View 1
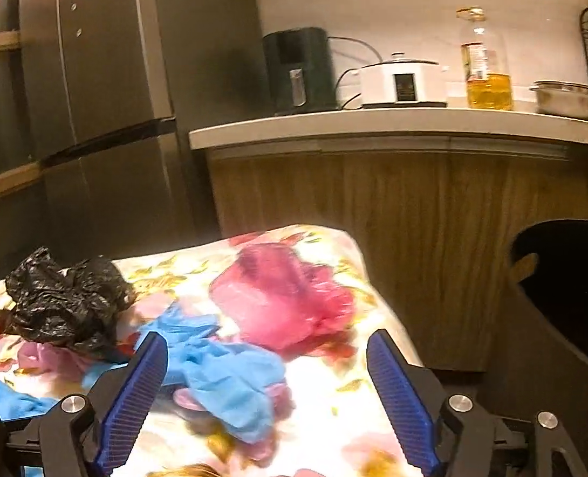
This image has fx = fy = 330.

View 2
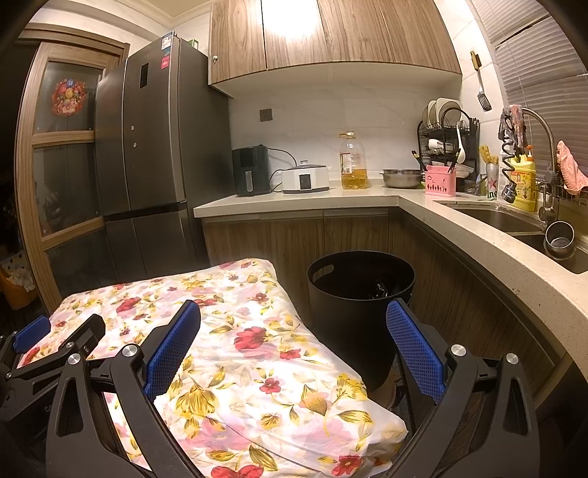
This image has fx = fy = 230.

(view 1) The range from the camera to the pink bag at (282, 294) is 244 millimeters.
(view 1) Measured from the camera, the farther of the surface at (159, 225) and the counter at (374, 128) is the surface at (159, 225).
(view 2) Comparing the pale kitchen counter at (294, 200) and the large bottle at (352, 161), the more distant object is the large bottle.
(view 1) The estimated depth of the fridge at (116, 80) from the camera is 720 millimeters.
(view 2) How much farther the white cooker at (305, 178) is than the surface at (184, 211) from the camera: 179 millimeters.
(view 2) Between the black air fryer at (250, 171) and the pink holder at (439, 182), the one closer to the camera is the pink holder.
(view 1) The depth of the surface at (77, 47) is 718 millimeters.
